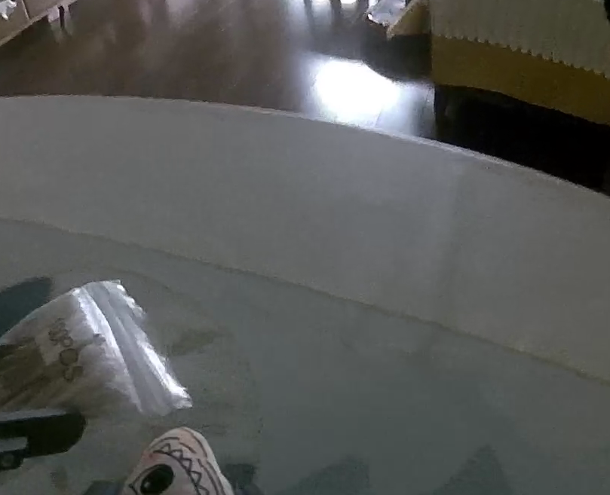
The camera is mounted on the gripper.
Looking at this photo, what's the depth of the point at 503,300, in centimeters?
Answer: 32.0
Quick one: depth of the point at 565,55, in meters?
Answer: 1.481
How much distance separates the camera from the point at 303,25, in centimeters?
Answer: 260.1
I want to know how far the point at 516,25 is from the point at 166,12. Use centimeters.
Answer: 200.0
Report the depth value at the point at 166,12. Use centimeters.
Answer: 284.2
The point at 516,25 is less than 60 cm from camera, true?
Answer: No
